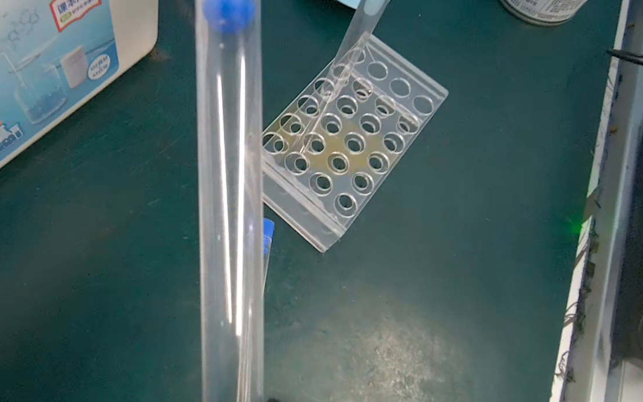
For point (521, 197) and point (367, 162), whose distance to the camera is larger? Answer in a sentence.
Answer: In this photo, of point (521, 197) and point (367, 162), the more distant one is point (521, 197).
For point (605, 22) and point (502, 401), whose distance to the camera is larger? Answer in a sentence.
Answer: In this photo, of point (605, 22) and point (502, 401), the more distant one is point (605, 22).
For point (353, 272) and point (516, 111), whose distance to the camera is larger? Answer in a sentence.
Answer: In this photo, of point (353, 272) and point (516, 111), the more distant one is point (516, 111).
